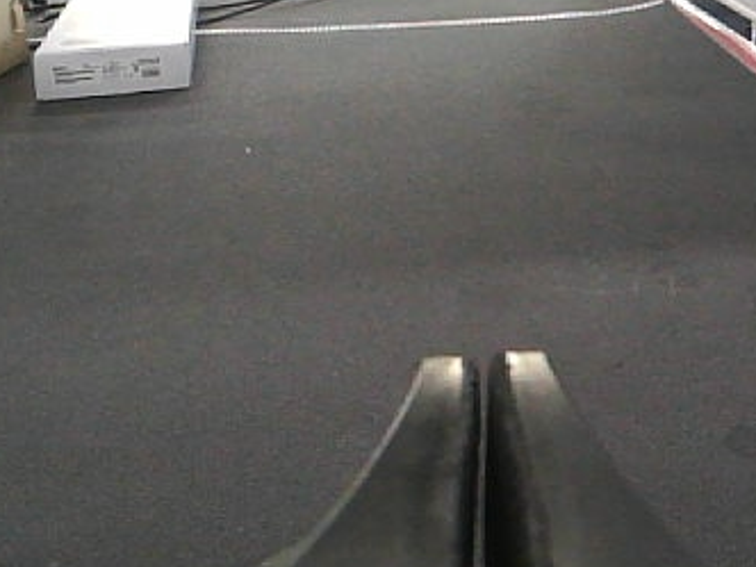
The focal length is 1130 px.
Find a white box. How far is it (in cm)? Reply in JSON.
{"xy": [124, 35], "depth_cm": 110.7}
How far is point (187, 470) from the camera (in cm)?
46.6
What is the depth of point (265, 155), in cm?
87.5
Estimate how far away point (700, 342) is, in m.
0.554
